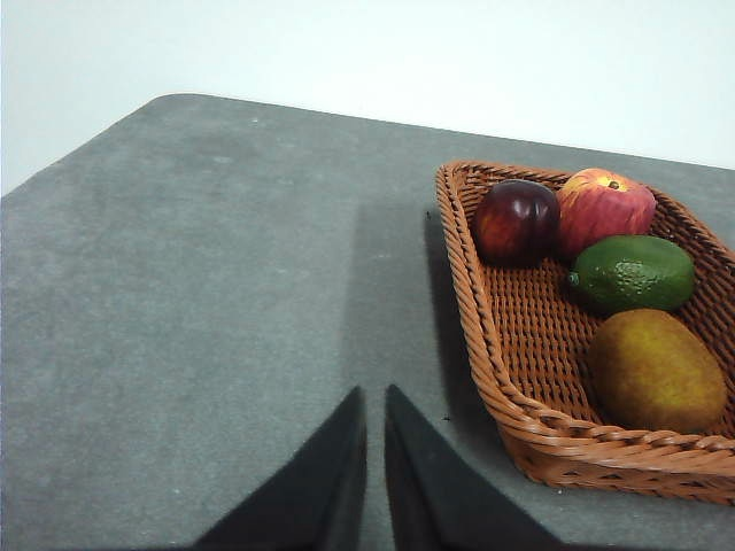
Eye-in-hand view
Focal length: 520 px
Query: I want to know how far the purple fruit at <517, 222> is from the camera. A rough figure will do. Don't use digits.
Result: Three hundred sixty-six millimetres.
Query: For this image, determine the depth of the golden oval fruit at <657, 370>. A rough figure will do. Don't use digits.
Result: Two hundred fifty-one millimetres.
Query: Depth to the spot at <156, 424>, please. A rough figure will do. Don't use digits.
Result: Two hundred forty-four millimetres.
Query: How far off is the spot at <237, 336> from whoever took this picture? A rough figure will do. Don't use digits.
Result: Three hundred two millimetres.
